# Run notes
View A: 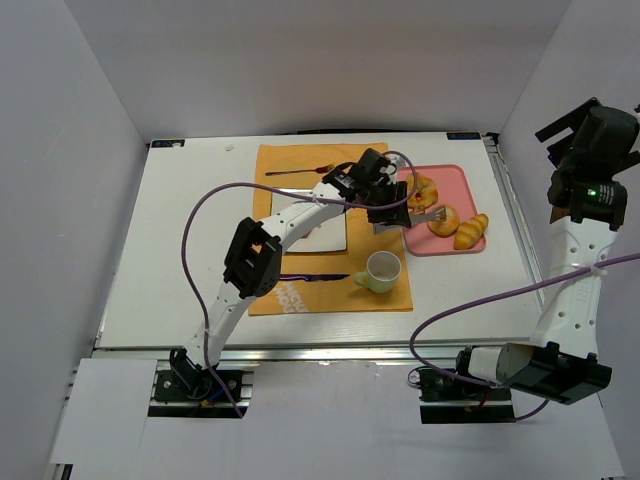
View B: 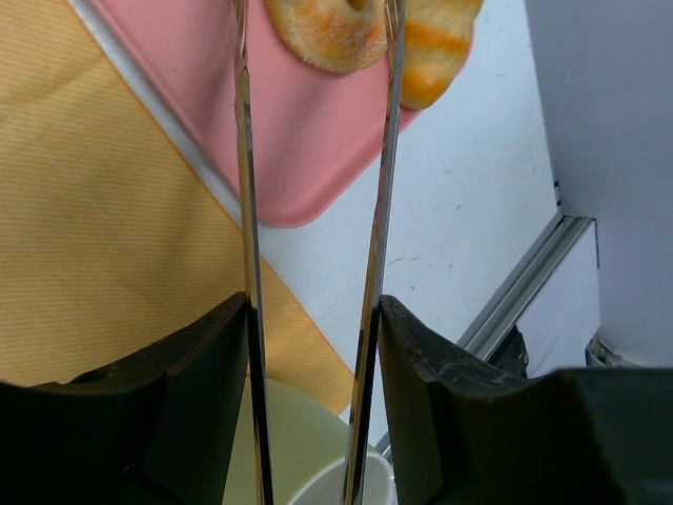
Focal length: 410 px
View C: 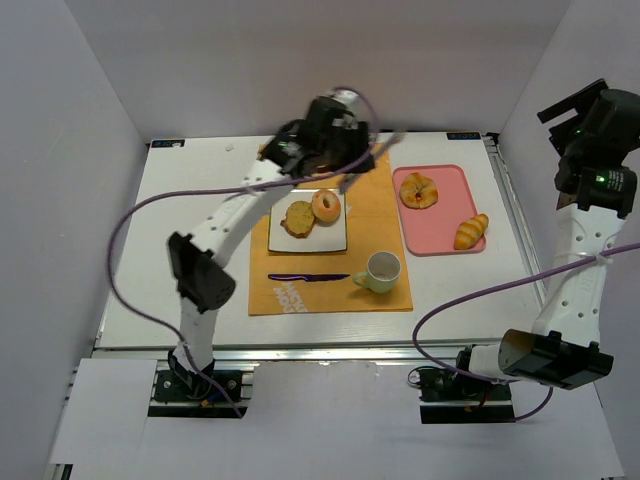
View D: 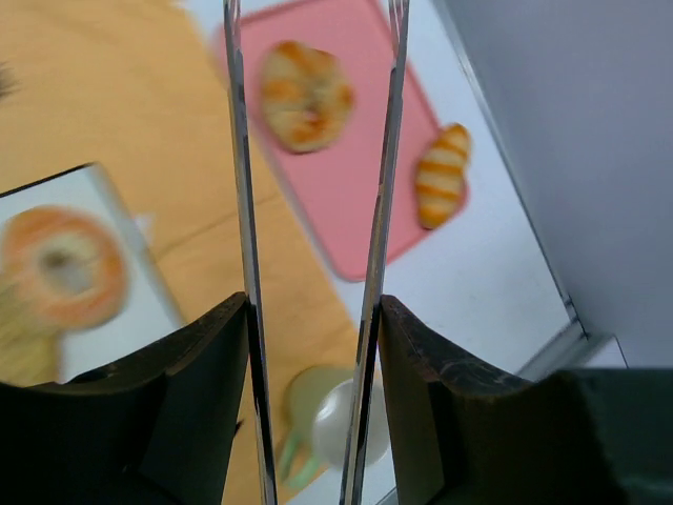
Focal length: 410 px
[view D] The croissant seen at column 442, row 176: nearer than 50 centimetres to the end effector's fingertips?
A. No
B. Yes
B.
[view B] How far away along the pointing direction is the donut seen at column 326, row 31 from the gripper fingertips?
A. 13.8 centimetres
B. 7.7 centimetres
A.
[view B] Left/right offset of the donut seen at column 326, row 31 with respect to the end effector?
0.3 centimetres right
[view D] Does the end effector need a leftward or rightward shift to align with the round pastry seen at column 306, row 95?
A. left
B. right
A.
